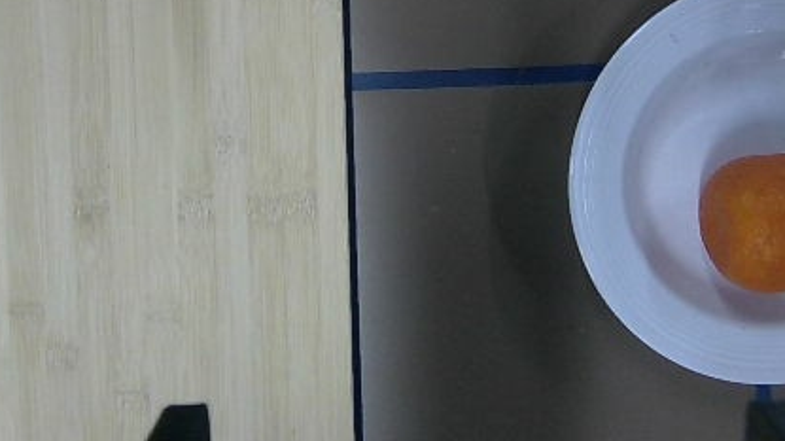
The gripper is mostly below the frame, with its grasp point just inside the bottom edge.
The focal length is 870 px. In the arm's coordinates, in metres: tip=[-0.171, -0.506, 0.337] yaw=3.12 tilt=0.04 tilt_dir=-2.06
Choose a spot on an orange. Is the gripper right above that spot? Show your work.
Orange: at (778, 216)
Going straight down, the gripper lands at: (413, 172)
Offset right in the image ≈ 0.179 m
Offset up in the image ≈ -0.016 m
Image right, in the arm's axes = (cos(yaw), sin(yaw)) = (cos(3.12), sin(3.12)) = (-1.000, 0.022)
Image up, in the arm's axes = (-sin(yaw), cos(yaw)) = (-0.022, -1.000)
Move = offset right * image right + offset up * image up = 0.179 * (-1.000, 0.022) + (-0.016) * (-0.022, -1.000) = (-0.179, 0.020) m
Goal = tip + move = (-0.171, -0.506) + (-0.179, 0.020) = (-0.350, -0.486) m
Distance to move = sqrt((-0.179)^2 + 0.020^2) = 0.180 m
Lined up (within 0.02 m)? 0.180 >= 0.02, so no
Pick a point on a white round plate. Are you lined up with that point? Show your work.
White round plate: at (772, 61)
Going straight down, the gripper lands at: (413, 172)
Offset right in the image ≈ 0.198 m
Offset up in the image ≈ 0.060 m
Image right, in the arm's axes = (cos(yaw), sin(yaw)) = (cos(3.12), sin(3.12)) = (-1.000, 0.022)
Image up, in the arm's axes = (-sin(yaw), cos(yaw)) = (-0.022, -1.000)
Move = offset right * image right + offset up * image up = 0.198 * (-1.000, 0.022) + 0.060 * (-0.022, -1.000) = (-0.199, -0.056) m
Goal = tip + move = (-0.171, -0.506) + (-0.199, -0.056) = (-0.370, -0.562) m
Distance to move = sqrt((-0.199)^2 + (-0.056)^2) = 0.207 m
Lined up (within 0.02 m)? 0.207 >= 0.02, so no
